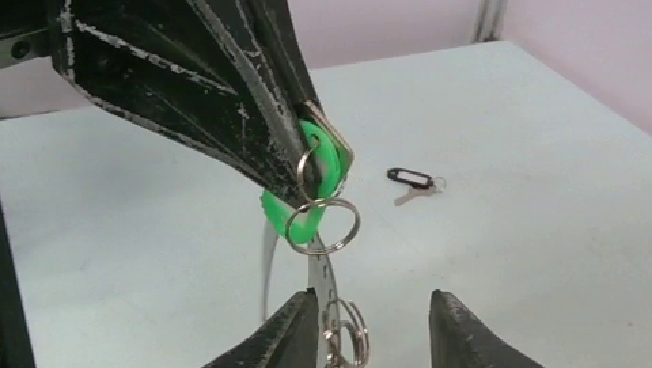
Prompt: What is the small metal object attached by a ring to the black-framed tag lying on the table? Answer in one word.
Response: Key

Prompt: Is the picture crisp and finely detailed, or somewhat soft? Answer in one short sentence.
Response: The picture is somewhat soft, with limited fine detail.

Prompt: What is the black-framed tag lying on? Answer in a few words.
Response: On the pale tabletop

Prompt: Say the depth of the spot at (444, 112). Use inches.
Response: 28.0

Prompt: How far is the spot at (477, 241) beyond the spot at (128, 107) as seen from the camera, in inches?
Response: 13.8

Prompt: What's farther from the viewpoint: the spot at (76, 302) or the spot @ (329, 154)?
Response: spot at (76, 302)

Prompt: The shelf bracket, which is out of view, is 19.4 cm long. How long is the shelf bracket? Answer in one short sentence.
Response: The shelf bracket is 19.4 cm long.

